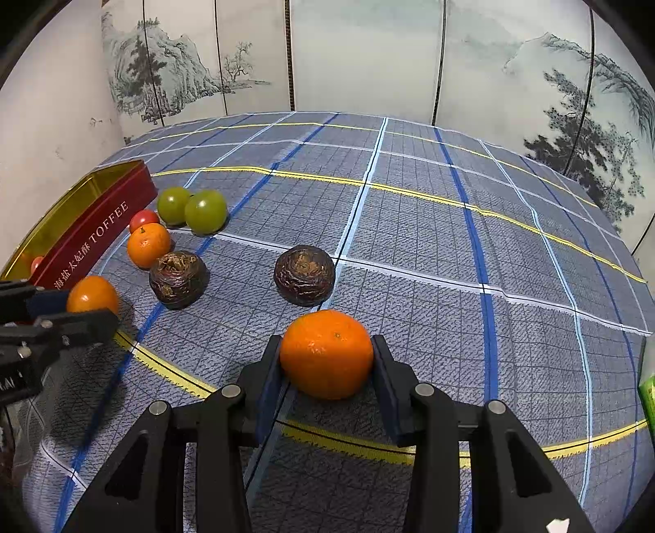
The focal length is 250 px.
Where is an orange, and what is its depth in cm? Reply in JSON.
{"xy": [326, 348], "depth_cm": 9.5}
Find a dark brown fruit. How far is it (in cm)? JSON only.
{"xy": [303, 274], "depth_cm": 13.4}
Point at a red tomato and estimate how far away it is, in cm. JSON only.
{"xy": [144, 217], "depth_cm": 17.4}
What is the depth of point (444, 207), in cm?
21.2
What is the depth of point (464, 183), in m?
0.251
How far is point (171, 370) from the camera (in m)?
0.115
